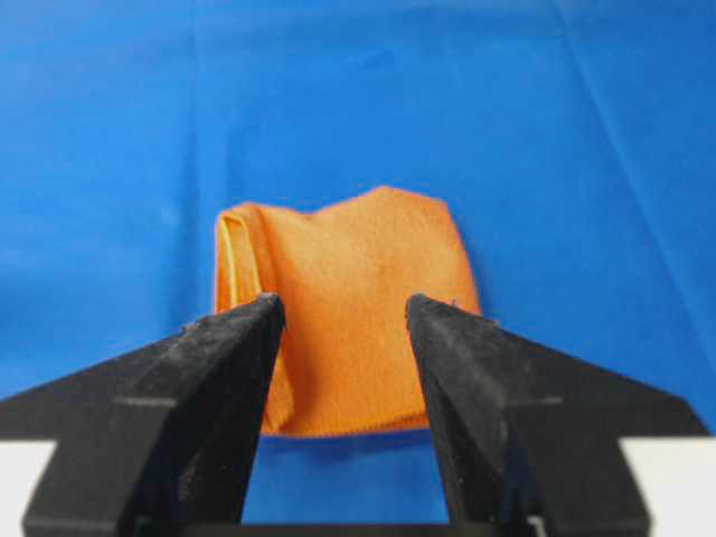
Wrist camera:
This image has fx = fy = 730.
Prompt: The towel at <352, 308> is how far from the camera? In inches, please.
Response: 15.4in

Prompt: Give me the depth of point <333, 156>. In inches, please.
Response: 18.9in

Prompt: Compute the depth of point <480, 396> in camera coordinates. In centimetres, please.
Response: 9.9cm

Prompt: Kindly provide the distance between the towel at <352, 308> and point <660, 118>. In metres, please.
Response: 0.265m

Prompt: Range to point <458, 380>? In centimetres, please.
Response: 11.3cm

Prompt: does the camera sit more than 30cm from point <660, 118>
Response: yes

